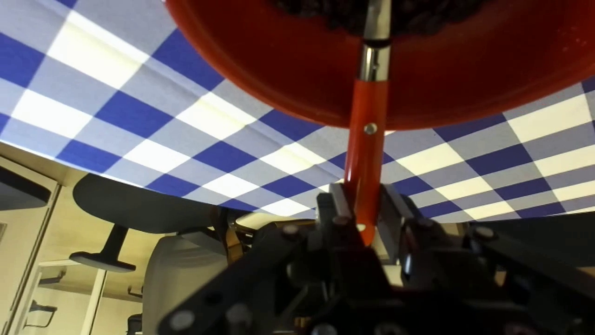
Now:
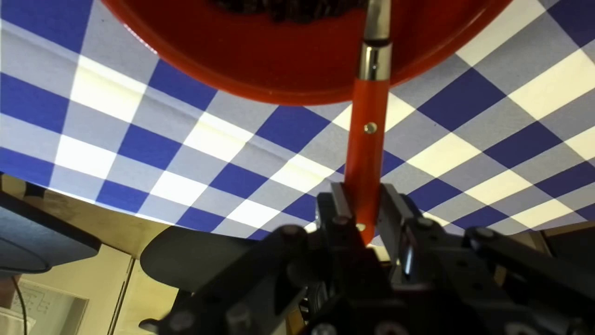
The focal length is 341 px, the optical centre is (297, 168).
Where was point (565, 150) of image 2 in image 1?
[531, 167]
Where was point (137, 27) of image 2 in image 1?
[196, 35]
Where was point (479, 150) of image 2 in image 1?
[462, 159]
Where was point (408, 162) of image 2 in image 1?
[397, 161]
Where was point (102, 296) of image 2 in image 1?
[20, 222]
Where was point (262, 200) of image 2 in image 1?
[245, 176]
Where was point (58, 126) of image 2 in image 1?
[24, 80]
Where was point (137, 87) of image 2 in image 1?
[137, 56]
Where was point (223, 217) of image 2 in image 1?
[198, 186]
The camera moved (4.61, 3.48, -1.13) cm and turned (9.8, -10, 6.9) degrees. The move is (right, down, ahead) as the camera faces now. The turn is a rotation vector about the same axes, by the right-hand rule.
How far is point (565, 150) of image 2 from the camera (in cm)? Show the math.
In image 1: (531, 167)
Lens distortion: small
Corrected for the turn = (531, 167) rotated by (-9.8, 10, -6.9) degrees = (635, 193)
Shift in x = 635 - 565 = 70 px
Pixels from centre = 635 - 297 = 338 px
Depth = (focal length * move right - pixels from centre * move ahead) / shift = (341 * 4.61 - 338 * (-1.13)) / 70 = (1572.01 - (-381.94)) / 70 = 1953.95 / 70 = 27.9 cm
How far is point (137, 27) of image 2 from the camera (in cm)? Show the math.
In image 1: (196, 35)
Lens distortion: small
Corrected for the turn = (196, 35) rotated by (-9.8, 10, -6.9) degrees = (251, 111)
Shift in x = 251 - 137 = 114 px
Pixels from centre = 251 - 297 = -46 px
Depth = (focal length * move right - pixels from centre * move ahead) / shift = (341 * 4.61 - (-46) * (-1.13)) / 114 = (1572.01 - 51.98) / 114 = 1520.03 / 114 = 13.3 cm
